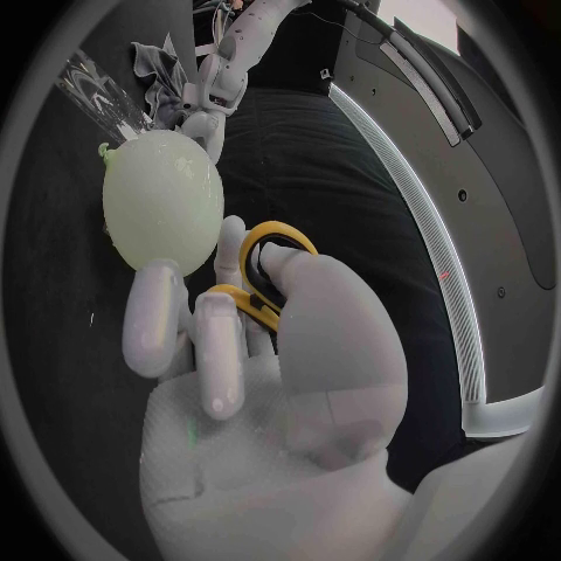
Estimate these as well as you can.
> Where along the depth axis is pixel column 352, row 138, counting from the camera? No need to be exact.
Around 1.36 m.
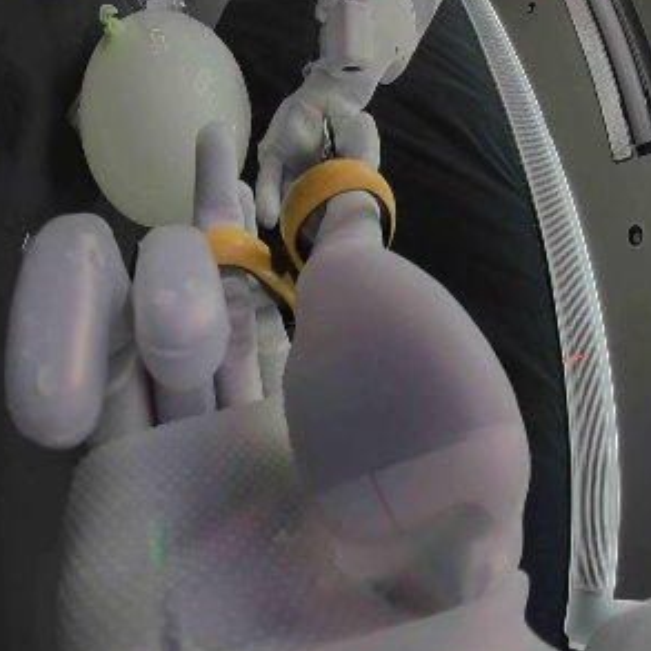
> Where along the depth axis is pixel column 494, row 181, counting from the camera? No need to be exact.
Around 1.28 m.
